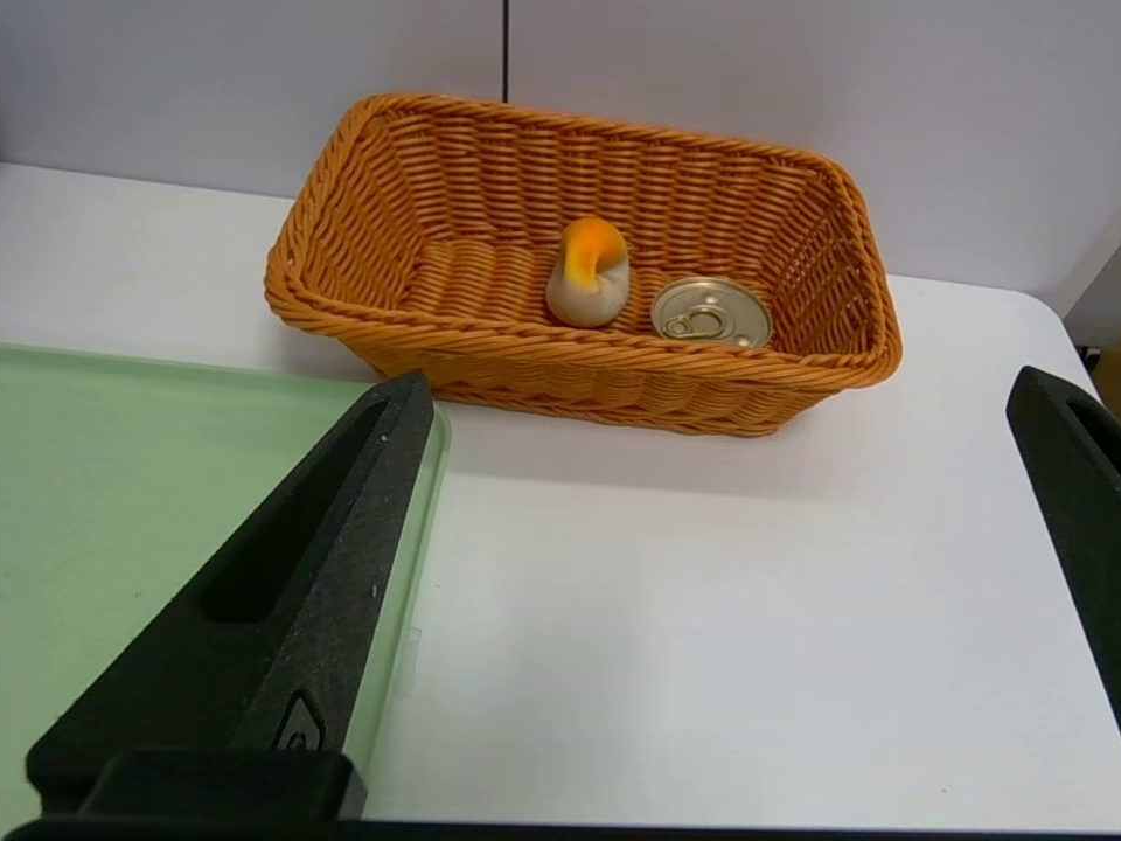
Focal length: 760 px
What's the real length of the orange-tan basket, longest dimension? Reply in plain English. That's around 29.5 centimetres.
